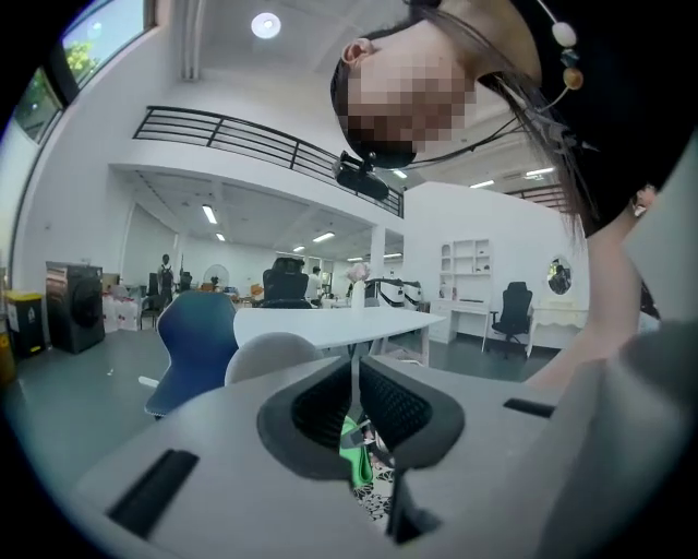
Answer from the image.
- Which is at less depth: the surface at <399, 182> or the surface at <312, 138>?
- the surface at <312, 138>
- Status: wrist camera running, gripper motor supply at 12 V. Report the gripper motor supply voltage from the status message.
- 12 V
- What's the z-distance of the white table at <326, 324> from the camera?
- 66 cm
- What's the distance to the surface at <395, 199> from the camera position?
- 438 cm
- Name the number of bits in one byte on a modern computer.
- Eight bits
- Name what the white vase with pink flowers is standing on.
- The white table
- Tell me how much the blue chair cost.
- The photo can't tell me its price.
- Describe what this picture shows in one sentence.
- A fisheye view of a bright, white-walled room with tables, chairs and a railed upper level, with a person with a blurred face leaning in at the top right and dark gripper jaws in front.
- Tell me the distance from the viewpoint to the surface at <476, 365>.
- 166 cm
